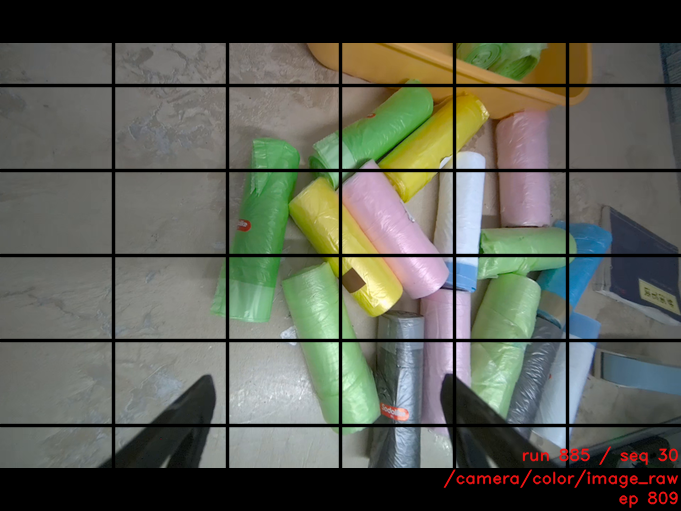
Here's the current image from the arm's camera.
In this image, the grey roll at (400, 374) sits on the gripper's right.
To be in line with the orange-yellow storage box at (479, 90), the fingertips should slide 160 mm to the right.
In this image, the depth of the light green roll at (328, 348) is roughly 197 mm.
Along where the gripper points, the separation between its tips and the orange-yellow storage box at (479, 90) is 235 mm.
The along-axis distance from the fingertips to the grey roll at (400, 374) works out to 84 mm.
